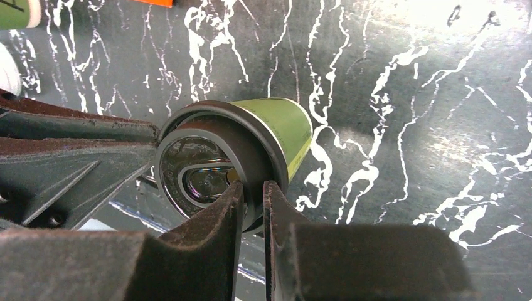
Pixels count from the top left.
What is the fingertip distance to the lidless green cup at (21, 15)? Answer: It's 0.405 metres.
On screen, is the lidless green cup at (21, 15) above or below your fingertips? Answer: The lidless green cup at (21, 15) appears above the fingertips in the image.
